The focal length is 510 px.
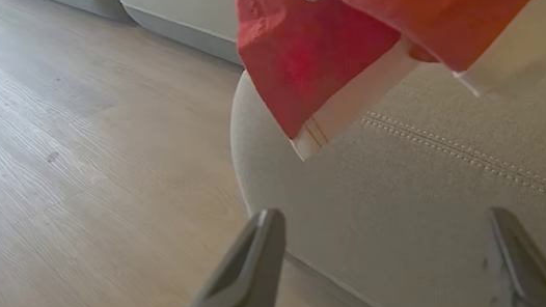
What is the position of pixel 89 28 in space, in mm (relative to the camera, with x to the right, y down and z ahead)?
(-567, -398, 1798)

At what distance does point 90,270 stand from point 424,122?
1.990ft

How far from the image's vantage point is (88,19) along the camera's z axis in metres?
1.895

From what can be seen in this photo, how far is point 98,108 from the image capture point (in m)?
1.310

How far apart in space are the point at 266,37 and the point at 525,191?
0.814 feet

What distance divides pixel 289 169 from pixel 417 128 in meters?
0.179

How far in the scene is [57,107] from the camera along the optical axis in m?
1.346

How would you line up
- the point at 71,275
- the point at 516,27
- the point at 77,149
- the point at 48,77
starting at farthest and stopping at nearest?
1. the point at 48,77
2. the point at 77,149
3. the point at 71,275
4. the point at 516,27

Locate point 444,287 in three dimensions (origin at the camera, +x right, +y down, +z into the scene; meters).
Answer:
(0.156, 0.125, 0.447)

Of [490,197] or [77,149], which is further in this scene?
[77,149]

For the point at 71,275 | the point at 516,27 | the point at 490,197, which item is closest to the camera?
the point at 516,27

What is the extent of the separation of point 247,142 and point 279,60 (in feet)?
1.334

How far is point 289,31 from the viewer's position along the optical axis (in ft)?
0.714

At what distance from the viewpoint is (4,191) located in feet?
3.502

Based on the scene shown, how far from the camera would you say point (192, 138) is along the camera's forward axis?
1138mm

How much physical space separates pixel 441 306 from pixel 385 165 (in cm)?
14.6

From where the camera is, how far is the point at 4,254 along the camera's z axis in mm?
911

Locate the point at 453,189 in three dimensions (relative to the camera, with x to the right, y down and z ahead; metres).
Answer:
(0.149, 0.030, 0.408)

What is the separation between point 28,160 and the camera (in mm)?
1154

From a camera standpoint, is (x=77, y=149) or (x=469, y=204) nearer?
(x=469, y=204)

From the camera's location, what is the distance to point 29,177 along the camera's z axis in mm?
1099

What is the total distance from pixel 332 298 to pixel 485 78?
0.628 m

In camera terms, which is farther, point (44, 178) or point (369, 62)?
point (44, 178)
